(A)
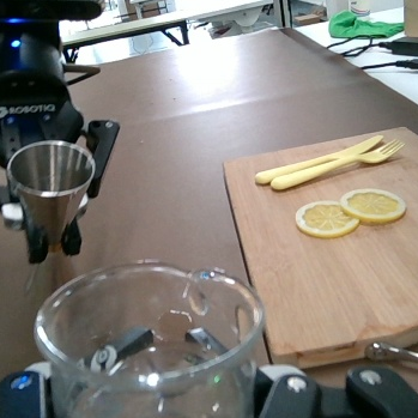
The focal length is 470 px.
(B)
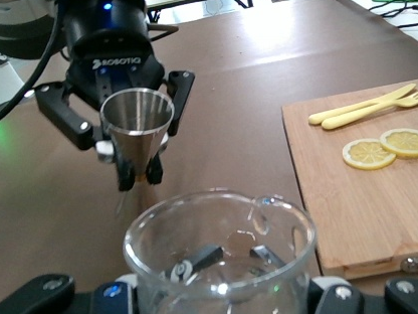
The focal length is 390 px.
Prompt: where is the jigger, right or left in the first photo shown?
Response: left

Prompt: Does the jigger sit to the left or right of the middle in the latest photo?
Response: left

